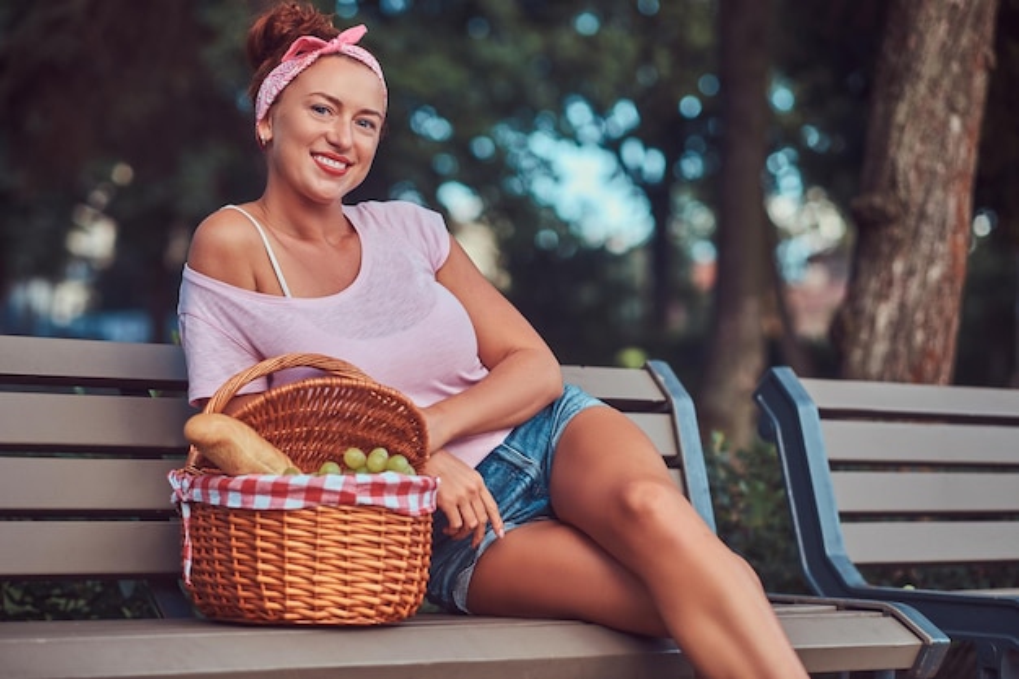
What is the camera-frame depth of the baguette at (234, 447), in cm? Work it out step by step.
Edge pixels: (198, 413), (281, 474)
Actual size across the line of sight ≈ 17.8 cm
Size in the image = √((281 − 198)² + (474 − 413)²) = 103 px
Focal length ≈ 1490 px
Depth = focal length × actual size / size in the image = 1490 × 17.8 / 103 = 257.5 cm
